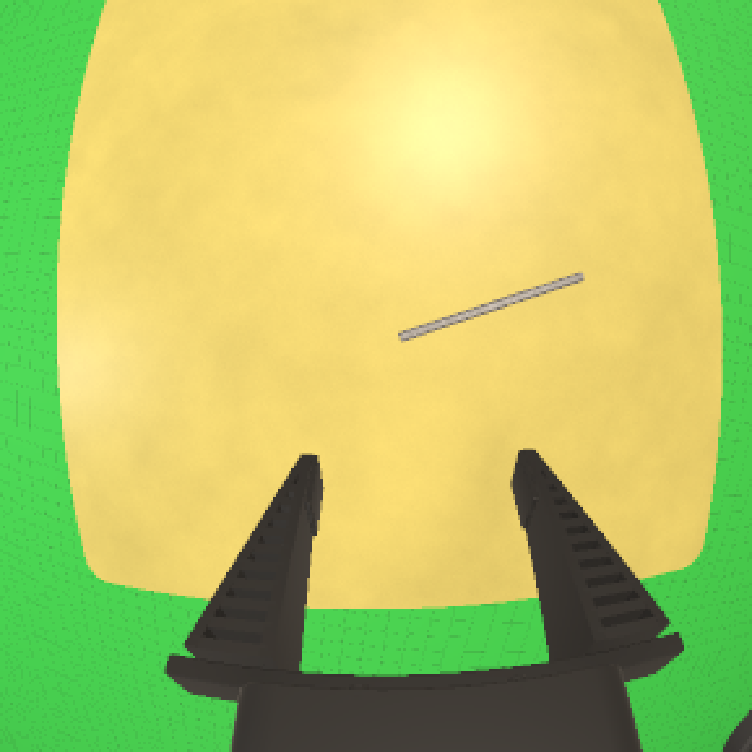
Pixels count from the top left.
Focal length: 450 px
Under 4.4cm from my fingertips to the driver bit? No
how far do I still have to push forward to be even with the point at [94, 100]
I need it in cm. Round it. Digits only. 10
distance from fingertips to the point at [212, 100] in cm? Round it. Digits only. 18
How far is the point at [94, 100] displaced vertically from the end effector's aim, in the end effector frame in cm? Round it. up by 13
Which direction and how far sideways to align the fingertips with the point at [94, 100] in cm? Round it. left by 16
